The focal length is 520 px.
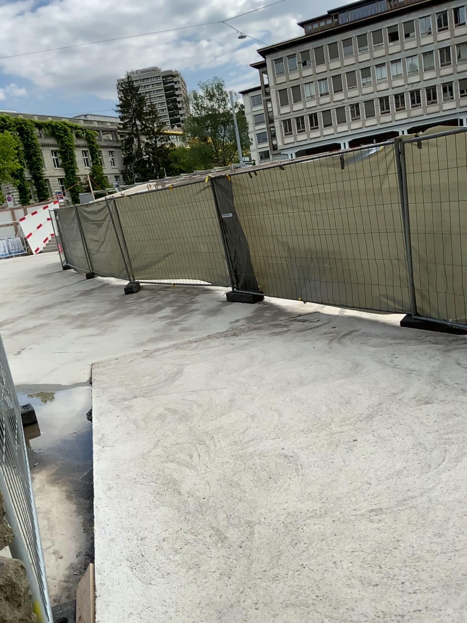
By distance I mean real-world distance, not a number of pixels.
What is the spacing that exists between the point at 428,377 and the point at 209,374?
197cm

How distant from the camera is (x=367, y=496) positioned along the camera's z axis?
2439 mm

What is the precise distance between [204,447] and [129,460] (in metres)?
0.48

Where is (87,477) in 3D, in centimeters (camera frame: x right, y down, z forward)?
(-103, 117, 361)

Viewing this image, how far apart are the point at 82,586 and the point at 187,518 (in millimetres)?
535

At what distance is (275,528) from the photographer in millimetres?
2301

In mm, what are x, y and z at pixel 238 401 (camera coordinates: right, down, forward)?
(31, 715, 4027)

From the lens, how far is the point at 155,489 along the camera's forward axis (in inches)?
112

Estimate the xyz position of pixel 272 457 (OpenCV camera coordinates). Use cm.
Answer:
(22, 86, 300)

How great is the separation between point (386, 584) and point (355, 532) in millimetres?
320

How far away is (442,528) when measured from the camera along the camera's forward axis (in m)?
2.12

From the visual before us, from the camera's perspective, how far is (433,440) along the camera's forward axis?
288 cm

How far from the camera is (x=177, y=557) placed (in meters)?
2.20

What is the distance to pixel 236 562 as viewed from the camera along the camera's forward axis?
2111 millimetres

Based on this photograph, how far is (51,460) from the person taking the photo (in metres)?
3.90

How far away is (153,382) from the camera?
4996 mm

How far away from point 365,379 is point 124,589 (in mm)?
2497
